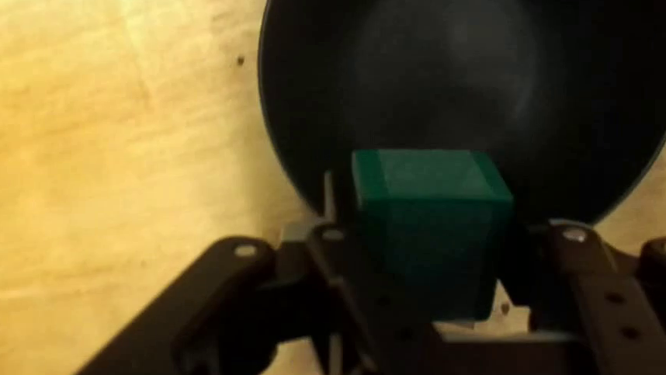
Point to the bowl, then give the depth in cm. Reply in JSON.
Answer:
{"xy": [449, 56], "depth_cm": 31.2}

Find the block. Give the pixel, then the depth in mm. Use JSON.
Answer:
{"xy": [430, 235], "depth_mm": 140}

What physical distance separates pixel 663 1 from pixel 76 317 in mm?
353

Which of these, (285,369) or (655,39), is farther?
(285,369)

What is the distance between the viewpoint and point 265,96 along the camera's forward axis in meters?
0.258

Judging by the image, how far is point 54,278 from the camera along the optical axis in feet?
1.131

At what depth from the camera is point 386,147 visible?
0.323 metres

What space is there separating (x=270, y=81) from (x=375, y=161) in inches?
4.92

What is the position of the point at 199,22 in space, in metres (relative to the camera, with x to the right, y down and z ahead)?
(-0.074, -0.092, 0.312)

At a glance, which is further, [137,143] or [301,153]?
[137,143]

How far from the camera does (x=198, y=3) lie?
0.310 m

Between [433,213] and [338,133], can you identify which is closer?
[433,213]

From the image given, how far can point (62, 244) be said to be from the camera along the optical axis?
0.340 m

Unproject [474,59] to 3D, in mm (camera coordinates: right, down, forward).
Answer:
(77, -70, 311)

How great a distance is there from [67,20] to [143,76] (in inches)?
2.03

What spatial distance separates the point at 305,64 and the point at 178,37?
77 mm

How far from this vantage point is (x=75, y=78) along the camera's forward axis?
0.321 metres

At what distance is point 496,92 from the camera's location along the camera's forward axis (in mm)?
313

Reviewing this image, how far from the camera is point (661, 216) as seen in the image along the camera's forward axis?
316 millimetres
